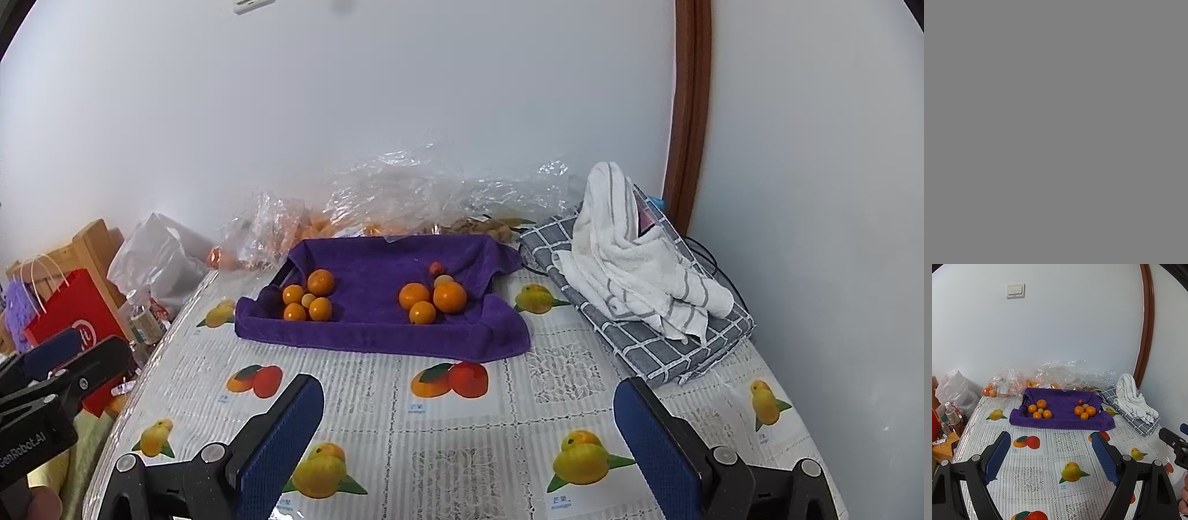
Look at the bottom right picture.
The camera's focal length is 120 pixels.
I'd like to know which is nearer the camera: the small red fruit at (1080, 401) or the spot at (1097, 491).
spot at (1097, 491)
Q: distance between the small red fruit at (1080, 401) and the grey checked cloth at (1136, 423), in centimeters?
27.1
From where the camera is, is the spot at (969, 432) the more distant one compared to the spot at (959, 347)? Reply YES or NO.
NO.
nearer the camera? the grey checked cloth at (1136, 423) or the spot at (960, 450)
spot at (960, 450)
What's the range from the camera to the spot at (1064, 485), in centimeters?
23.5
What's the camera's distance to the purple towel-lined tray at (1062, 421), in centimeters?
39.6
Is the gap between the camera and the spot at (1091, 422) smaller than 70 cm? Reply YES or NO.
YES.
